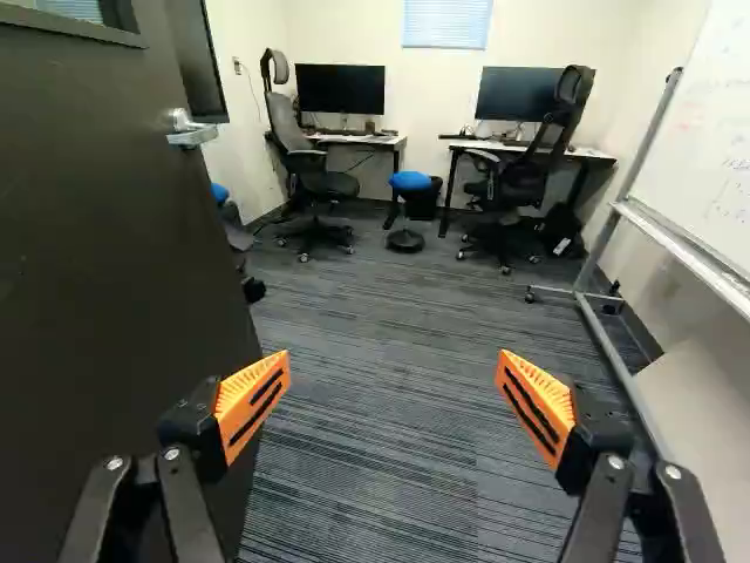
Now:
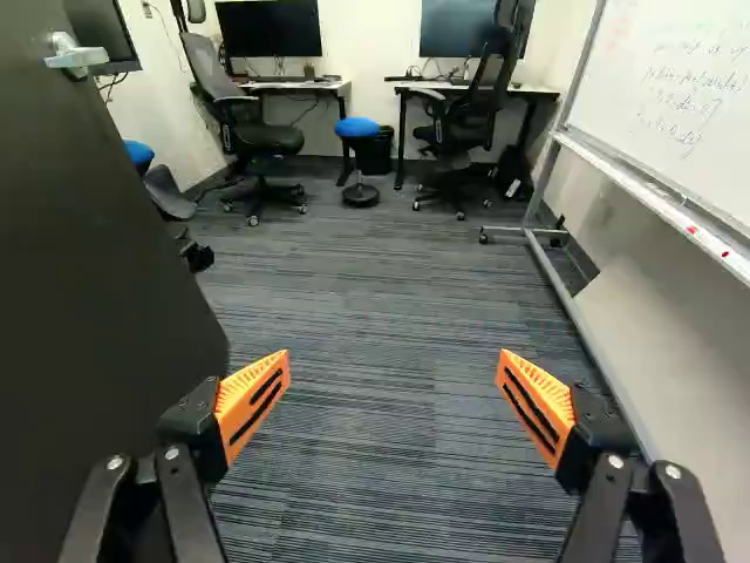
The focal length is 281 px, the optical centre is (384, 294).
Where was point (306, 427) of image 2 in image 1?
[340, 489]
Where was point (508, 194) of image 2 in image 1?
[555, 251]
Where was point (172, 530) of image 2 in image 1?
on the gripper
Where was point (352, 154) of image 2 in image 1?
[400, 199]
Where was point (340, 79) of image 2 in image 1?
[397, 134]
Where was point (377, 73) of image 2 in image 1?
[432, 130]
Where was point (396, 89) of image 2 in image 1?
[450, 147]
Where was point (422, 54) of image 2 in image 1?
[477, 116]
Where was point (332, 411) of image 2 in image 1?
[366, 473]
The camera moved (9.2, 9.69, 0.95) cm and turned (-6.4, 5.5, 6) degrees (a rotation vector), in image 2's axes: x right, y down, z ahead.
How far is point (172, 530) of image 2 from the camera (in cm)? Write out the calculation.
In image 1: it moves with the camera, so can't triangulate
Depth by eye ≈ 7.9 cm
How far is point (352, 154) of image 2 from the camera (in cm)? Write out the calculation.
In image 1: (400, 199)
Lens distortion: small
Without the rotation = (400, 199) rotated by (6.4, -5.5, -6) degrees = (361, 163)
Parallax in x = 361 − 352 = 9 px, too small to triangulate
Depth by eye ≈ 299.4 cm
